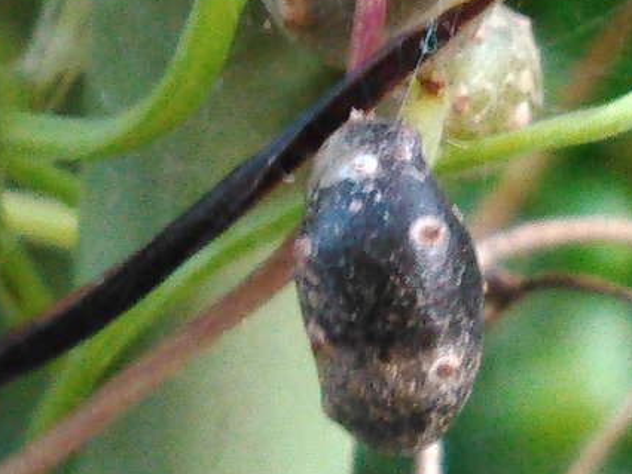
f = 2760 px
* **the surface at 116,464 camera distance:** 15 cm
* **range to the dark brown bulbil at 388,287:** 12 cm
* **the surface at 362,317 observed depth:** 12 cm
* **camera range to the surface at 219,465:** 15 cm
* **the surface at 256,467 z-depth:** 15 cm
